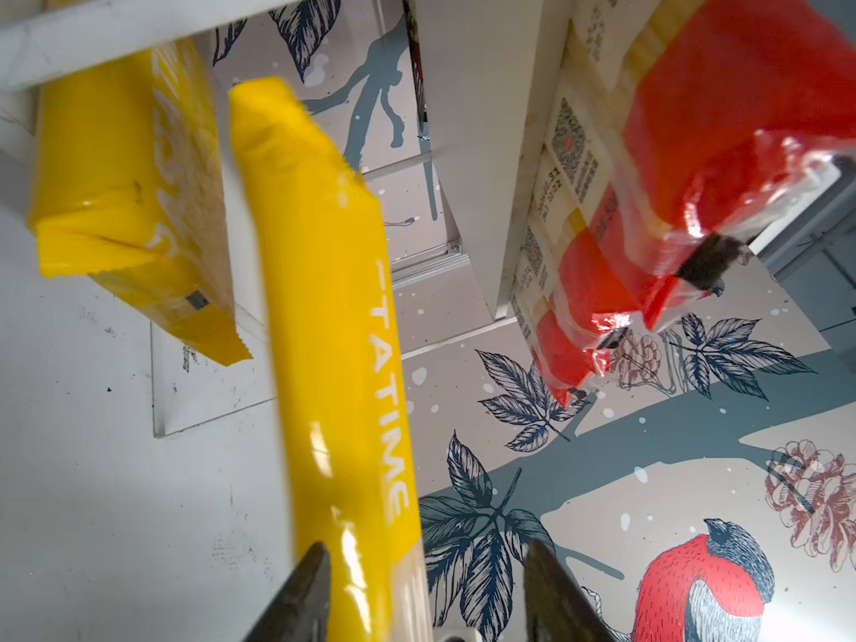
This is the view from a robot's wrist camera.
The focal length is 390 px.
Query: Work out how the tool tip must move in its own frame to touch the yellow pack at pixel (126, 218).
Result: About 0.081 metres left, 0.066 metres up and 0.048 metres forward.
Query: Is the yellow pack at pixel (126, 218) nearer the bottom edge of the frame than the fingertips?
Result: No.
